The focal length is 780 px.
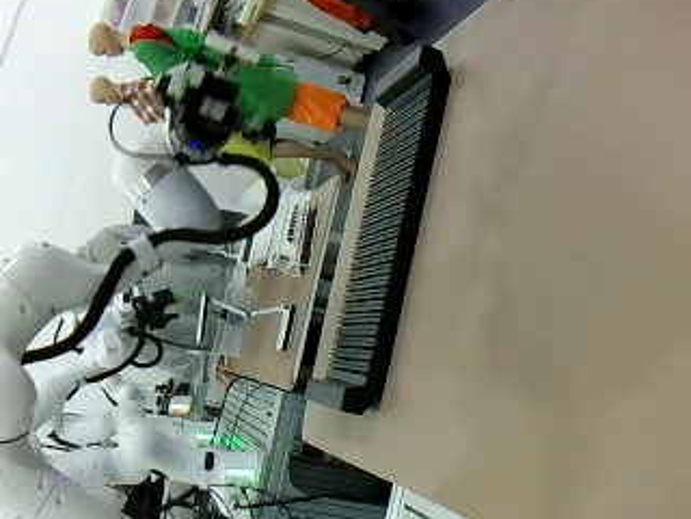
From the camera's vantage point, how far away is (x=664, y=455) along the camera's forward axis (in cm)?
45.0

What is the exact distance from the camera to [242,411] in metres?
2.576

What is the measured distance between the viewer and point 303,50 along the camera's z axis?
5.250 metres

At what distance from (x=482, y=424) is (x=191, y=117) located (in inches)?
21.46

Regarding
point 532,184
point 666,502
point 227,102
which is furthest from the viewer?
point 227,102

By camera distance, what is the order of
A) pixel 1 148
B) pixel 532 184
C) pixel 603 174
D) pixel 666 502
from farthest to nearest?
pixel 1 148 → pixel 532 184 → pixel 603 174 → pixel 666 502

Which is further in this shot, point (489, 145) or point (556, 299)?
point (489, 145)

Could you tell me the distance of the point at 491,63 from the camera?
0.880 m

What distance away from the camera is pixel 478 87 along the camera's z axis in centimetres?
90.6

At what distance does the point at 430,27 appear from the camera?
4150mm

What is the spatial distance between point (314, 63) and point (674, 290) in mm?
5069

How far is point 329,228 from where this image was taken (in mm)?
2068

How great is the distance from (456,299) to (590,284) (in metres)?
0.236

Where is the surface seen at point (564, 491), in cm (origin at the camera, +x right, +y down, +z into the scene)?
(16.2, 16.9, 53.9)

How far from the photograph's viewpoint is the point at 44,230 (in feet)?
16.587

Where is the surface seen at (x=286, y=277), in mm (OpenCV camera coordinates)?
(-177, 53, 2313)

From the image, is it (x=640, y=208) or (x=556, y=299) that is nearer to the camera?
(x=640, y=208)

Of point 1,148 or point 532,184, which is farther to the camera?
point 1,148

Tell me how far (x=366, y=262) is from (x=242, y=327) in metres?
1.839

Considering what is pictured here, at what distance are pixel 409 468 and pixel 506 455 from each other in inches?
7.80

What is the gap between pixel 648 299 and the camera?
509mm

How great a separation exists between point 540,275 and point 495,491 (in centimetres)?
19.0

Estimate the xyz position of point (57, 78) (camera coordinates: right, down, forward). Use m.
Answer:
(-1.995, -1.282, 5.074)
